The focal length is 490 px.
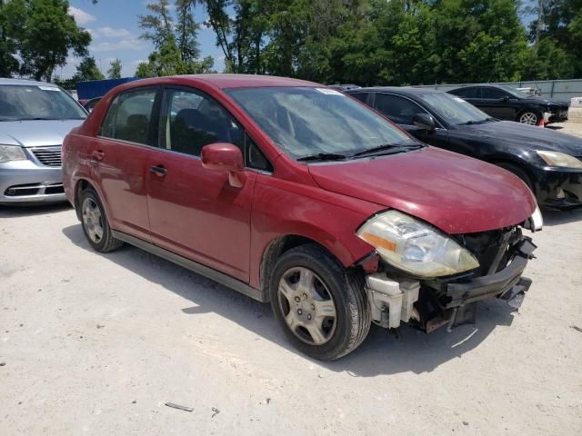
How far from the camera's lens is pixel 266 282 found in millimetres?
3275

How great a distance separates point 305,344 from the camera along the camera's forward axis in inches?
122

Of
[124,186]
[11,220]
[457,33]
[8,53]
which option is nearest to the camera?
[124,186]

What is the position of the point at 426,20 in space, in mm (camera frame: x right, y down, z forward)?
(11330, -16594, 41406)

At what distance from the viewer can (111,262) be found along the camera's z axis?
4812 millimetres

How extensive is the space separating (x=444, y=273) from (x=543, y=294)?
6.19ft

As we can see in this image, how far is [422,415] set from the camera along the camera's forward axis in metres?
2.60

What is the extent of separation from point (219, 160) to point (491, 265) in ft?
5.83

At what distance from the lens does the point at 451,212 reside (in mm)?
2707

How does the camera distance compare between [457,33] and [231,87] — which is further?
[457,33]

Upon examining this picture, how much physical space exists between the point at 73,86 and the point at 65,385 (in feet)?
172

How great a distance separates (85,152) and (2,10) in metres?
50.4

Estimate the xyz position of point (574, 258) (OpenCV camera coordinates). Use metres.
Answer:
(2.74, 0.39, 4.77)

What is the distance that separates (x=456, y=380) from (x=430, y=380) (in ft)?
0.50

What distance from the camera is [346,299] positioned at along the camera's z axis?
276 cm

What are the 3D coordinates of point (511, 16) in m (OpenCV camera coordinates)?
(16.39, -14.97, 36.69)

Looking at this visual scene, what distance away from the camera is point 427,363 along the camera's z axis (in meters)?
3.06

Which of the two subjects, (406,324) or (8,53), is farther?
(8,53)

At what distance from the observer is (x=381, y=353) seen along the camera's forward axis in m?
3.17

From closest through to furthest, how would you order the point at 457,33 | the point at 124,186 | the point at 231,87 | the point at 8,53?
1. the point at 231,87
2. the point at 124,186
3. the point at 457,33
4. the point at 8,53

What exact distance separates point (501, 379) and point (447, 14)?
138ft

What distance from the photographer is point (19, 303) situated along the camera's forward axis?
156 inches

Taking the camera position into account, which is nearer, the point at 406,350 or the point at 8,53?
the point at 406,350
